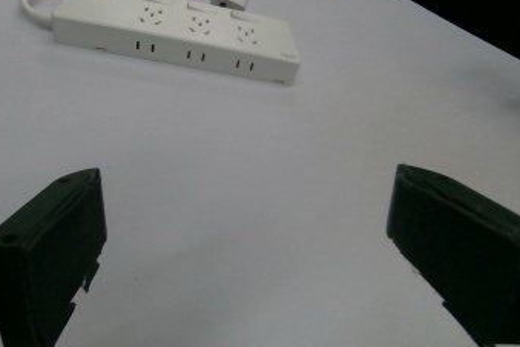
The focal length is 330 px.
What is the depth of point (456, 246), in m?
0.071
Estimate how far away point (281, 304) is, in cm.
16.6
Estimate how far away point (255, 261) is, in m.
0.180
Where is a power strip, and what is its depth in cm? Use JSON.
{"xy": [120, 20], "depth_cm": 28.0}
